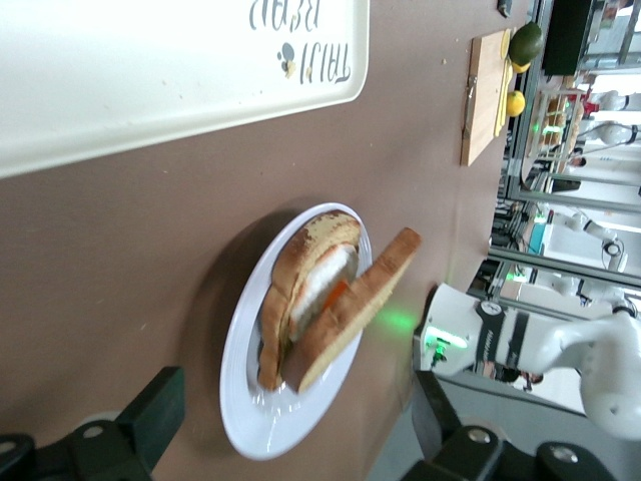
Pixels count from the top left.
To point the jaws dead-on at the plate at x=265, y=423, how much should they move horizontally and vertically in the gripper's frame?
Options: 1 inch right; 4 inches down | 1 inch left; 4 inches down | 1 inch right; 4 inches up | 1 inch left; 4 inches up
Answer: 1 inch left; 4 inches down
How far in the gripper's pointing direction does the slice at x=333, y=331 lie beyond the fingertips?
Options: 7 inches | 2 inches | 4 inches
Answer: 4 inches
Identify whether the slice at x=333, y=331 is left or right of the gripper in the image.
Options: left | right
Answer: right
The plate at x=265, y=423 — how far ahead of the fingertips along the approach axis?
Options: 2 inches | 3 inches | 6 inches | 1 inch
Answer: 6 inches
